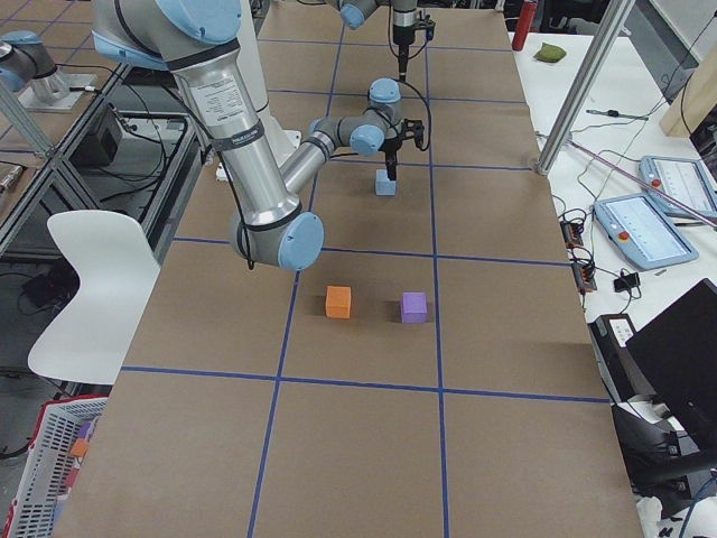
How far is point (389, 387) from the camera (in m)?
1.006
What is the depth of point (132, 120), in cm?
272.6
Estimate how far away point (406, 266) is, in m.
1.215
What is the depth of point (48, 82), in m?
1.670
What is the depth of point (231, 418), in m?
0.965
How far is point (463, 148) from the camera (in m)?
1.515
